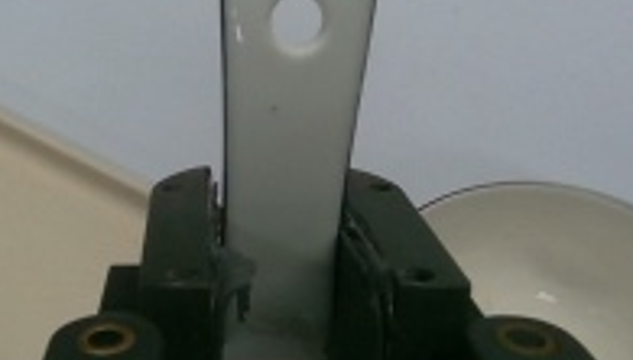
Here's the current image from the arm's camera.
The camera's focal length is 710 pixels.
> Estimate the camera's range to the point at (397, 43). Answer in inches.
The point at (397, 43) sits about 13.0 inches away.
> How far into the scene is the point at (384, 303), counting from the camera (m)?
I'd estimate 0.081 metres.
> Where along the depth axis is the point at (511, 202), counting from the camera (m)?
Roughly 0.215 metres.
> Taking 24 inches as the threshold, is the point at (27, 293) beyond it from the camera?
No.
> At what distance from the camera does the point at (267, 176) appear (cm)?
It's about 9.1 centimetres away.
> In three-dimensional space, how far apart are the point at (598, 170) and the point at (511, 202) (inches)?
Somewhere around 4.2 inches.
